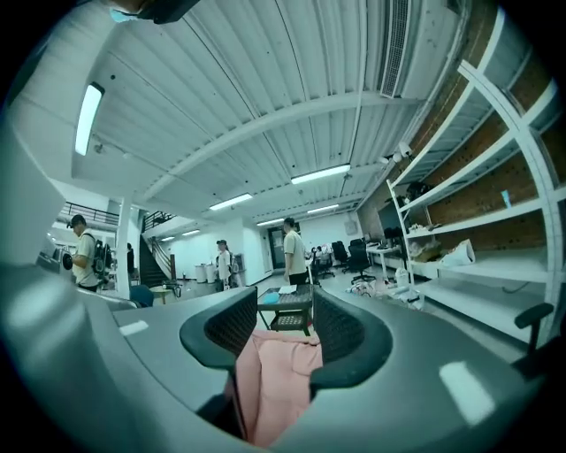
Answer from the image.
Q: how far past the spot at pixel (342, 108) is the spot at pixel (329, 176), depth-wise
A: That's about 2.09 m.
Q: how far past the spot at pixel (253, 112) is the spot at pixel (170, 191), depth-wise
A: That's about 1.26 m.
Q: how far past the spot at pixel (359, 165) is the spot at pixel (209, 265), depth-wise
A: That's about 1.73 m.
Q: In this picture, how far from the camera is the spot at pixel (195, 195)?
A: Depth: 3.18 m.
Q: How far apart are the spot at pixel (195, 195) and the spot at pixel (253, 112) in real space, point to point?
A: About 2.73 m, straight-line.
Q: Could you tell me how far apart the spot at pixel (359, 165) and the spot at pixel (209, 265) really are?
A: 6.18 m
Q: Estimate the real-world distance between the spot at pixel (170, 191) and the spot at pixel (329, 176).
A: Estimated: 4.17 m.
